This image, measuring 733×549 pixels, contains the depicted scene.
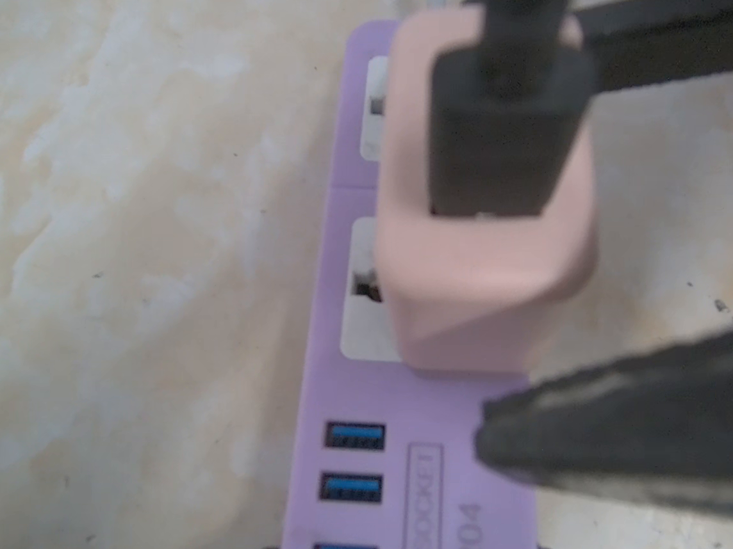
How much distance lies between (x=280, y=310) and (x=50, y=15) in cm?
14.2

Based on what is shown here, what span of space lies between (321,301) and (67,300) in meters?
0.082

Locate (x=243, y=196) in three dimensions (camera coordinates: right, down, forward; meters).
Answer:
(-0.037, -0.022, 0.135)

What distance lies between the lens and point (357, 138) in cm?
10.5

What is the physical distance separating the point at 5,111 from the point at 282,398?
13.3 centimetres

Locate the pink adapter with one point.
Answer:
(482, 288)

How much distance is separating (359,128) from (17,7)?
6.03 inches

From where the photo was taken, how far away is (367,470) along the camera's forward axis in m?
0.075

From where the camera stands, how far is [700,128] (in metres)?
0.140

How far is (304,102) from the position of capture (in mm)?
148

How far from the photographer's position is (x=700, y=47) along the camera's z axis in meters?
0.066

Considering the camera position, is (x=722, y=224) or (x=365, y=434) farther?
(x=722, y=224)

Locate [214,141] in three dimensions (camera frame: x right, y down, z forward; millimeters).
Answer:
(-48, -39, 143)

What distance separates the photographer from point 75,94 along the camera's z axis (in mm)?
152

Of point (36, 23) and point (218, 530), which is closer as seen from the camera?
point (218, 530)

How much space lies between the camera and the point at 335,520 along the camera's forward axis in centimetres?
7.3

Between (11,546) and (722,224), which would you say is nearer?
(11,546)

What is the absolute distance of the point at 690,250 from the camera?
12.4 cm

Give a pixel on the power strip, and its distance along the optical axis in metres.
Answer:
[428, 509], 0.072 metres
